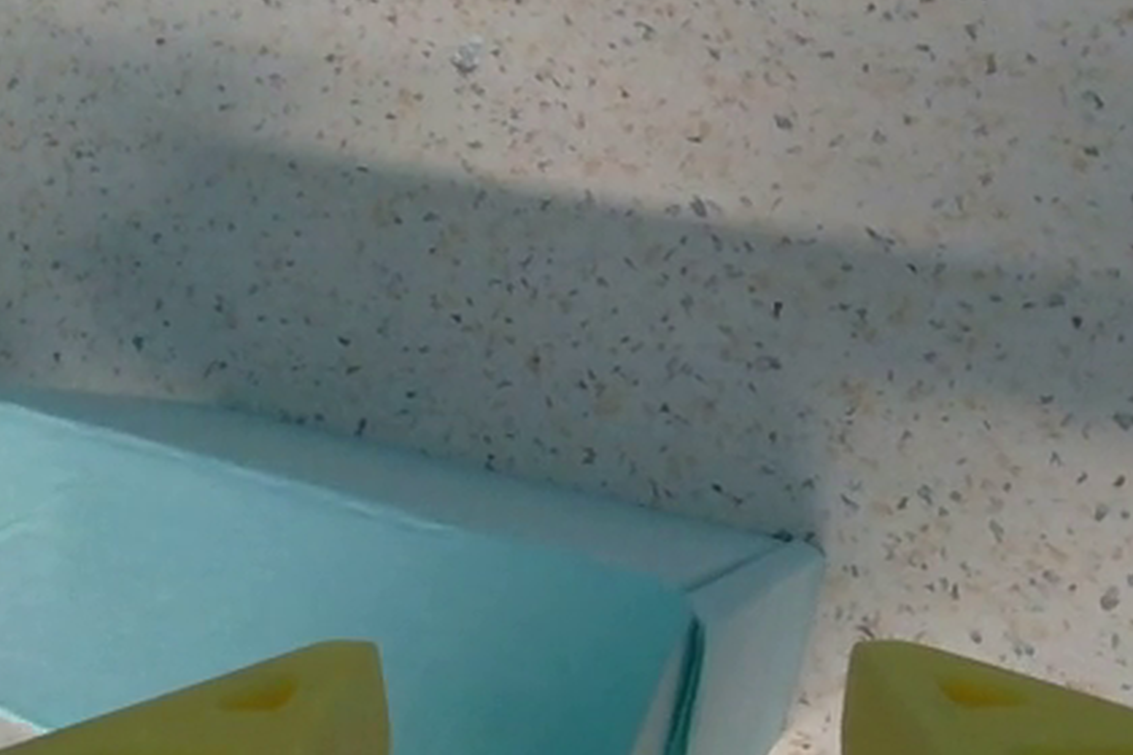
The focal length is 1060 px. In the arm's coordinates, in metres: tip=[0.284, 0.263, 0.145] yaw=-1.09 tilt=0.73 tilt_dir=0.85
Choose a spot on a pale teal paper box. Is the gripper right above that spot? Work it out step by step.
Pale teal paper box: pixel (63, 559)
Where the gripper would land: (714, 647)
Offset right in the picture ≈ -0.092 m
Offset up in the picture ≈ 0.011 m
Picture right, in the arm's axes = (cos(yaw), sin(yaw)) = (cos(-1.09), sin(-1.09)) = (0.462, -0.887)
Picture up, in the arm's axes = (-sin(yaw), cos(yaw)) = (0.887, 0.462)
Move = offset right × picture right + offset up × picture up = -0.092 × (0.462, -0.887) + 0.011 × (0.887, 0.462) = (-0.033, 0.087) m
Target = tip + move = (0.284, 0.263) + (-0.033, 0.087) = (0.251, 0.350) m
Distance to move = √((-0.033)² + 0.087²) = 0.093 m
Lined up (within 0.02 m)? 0.093 ≥ 0.02, so no
